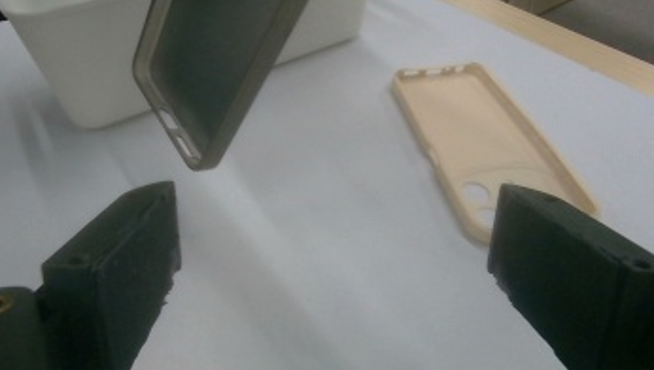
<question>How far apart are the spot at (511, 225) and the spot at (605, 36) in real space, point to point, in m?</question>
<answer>roughly 2.141 m</answer>
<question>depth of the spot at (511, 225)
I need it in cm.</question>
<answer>roughly 9.5 cm</answer>
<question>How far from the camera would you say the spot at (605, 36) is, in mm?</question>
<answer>roughly 1796 mm</answer>
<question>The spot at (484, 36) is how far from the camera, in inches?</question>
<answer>roughly 15.9 in</answer>
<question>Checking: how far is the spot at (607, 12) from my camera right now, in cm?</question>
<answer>roughly 194.2 cm</answer>
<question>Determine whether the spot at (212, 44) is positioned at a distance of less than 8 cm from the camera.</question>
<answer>no</answer>
